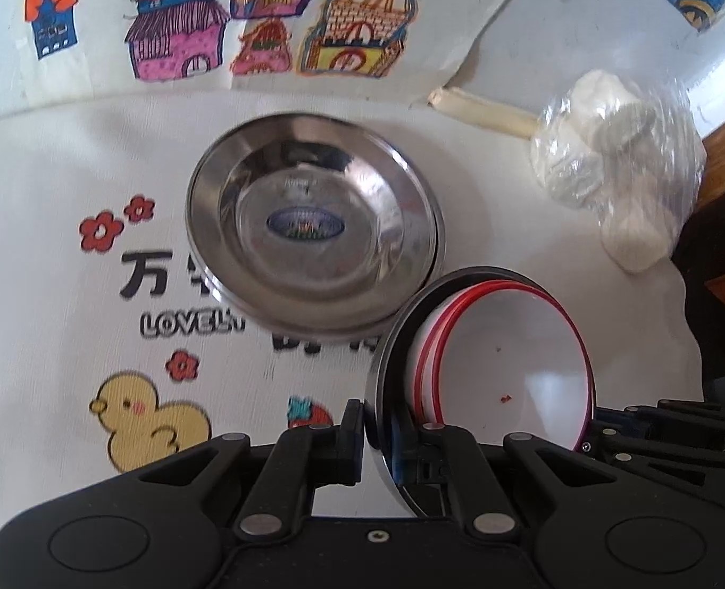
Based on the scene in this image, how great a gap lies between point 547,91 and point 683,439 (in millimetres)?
369

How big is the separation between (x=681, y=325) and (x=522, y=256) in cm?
27.9

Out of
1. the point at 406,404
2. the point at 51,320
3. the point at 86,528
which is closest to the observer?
the point at 86,528

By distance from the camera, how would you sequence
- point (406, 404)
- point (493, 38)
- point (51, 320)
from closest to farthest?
point (406, 404) < point (51, 320) < point (493, 38)

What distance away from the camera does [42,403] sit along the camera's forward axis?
0.17m

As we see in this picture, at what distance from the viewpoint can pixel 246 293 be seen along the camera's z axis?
206 millimetres

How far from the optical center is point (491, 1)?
25.1 centimetres

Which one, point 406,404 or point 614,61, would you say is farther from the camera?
point 614,61

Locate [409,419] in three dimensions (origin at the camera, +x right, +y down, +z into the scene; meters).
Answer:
(0.016, 0.042, 0.128)

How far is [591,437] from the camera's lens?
15.0 centimetres

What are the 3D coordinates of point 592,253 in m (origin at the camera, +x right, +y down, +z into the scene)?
(0.239, -0.045, 0.364)

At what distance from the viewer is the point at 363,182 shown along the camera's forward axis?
279mm

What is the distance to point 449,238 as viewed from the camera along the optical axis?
30.5cm

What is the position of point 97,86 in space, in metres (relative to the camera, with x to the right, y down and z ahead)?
(-0.218, -0.172, 0.239)

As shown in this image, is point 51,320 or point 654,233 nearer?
point 51,320

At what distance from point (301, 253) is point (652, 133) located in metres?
0.33

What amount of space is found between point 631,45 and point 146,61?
46.5 centimetres

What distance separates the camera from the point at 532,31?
283 mm

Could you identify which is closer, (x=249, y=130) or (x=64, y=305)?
(x=64, y=305)

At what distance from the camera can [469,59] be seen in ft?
1.04

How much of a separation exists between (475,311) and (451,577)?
0.13 meters

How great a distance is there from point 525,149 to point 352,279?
26.4 centimetres

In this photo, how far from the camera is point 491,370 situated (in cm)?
17.1
